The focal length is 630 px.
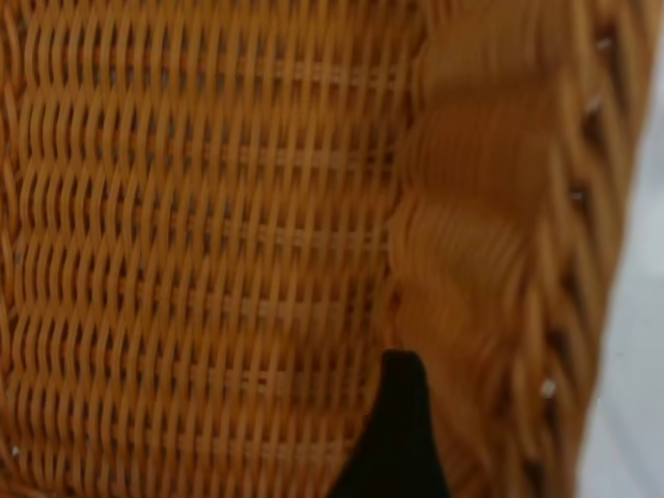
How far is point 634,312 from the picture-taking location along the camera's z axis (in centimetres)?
20.2

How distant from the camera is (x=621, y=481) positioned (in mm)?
215

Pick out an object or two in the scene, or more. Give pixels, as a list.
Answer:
- brown basket (208,239)
